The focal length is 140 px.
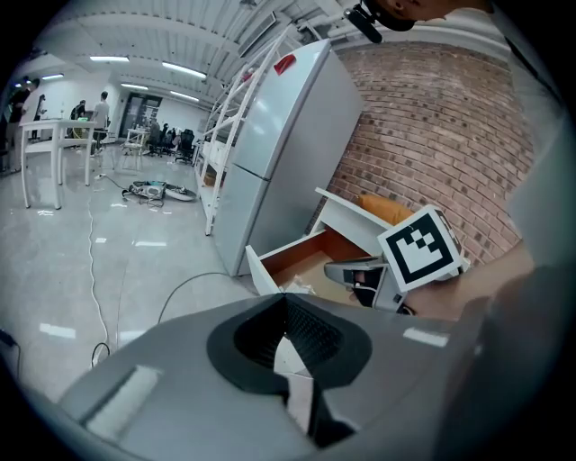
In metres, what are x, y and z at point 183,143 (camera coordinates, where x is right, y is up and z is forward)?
(-3.506, 2.926, 3.596)

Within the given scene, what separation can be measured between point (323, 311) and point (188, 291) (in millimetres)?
886

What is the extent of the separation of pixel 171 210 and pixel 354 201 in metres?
1.762

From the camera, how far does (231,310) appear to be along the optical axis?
2.91 inches

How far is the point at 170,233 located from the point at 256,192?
938 millimetres

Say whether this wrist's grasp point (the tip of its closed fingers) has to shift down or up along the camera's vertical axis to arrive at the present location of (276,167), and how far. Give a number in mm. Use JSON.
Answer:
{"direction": "up", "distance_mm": 336}

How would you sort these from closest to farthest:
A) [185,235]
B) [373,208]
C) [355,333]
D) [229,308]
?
[355,333], [229,308], [373,208], [185,235]

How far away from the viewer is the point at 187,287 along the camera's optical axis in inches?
26.45

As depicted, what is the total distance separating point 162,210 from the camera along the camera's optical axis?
116.8 centimetres

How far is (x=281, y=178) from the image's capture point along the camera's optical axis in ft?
2.143

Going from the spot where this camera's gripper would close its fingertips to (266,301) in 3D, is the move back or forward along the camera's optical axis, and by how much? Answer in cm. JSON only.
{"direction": "back", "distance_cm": 2.0}

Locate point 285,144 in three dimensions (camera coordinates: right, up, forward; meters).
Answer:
(0.005, 0.382, 0.563)

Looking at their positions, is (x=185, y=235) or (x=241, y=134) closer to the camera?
(x=241, y=134)

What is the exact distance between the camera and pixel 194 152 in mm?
3938

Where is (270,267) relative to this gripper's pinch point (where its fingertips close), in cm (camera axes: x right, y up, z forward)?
(-5.0, -6.5, 28.3)

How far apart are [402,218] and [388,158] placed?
0.446 meters

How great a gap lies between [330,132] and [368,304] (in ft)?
2.819

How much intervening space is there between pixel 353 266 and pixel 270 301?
0.144 meters

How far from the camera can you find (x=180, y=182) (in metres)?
2.070

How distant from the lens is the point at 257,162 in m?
0.619

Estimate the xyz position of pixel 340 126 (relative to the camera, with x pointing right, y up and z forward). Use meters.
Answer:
(0.348, 0.633, 0.695)

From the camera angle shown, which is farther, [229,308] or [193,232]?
[193,232]

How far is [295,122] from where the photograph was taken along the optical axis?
52.5 cm

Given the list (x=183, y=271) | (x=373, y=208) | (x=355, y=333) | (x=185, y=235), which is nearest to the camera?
(x=355, y=333)

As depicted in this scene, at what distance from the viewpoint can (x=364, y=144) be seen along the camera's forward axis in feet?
2.607

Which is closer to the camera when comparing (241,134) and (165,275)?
(165,275)

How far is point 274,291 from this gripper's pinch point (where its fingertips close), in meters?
0.135
